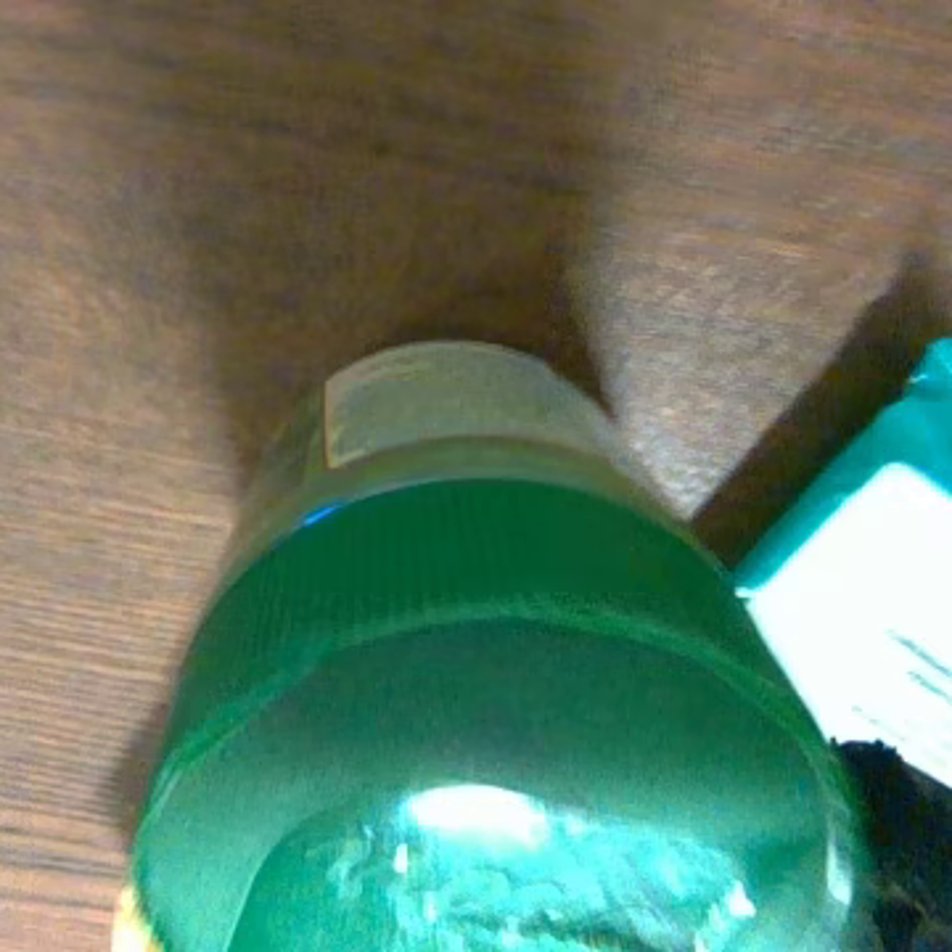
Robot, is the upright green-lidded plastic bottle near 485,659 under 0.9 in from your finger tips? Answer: no
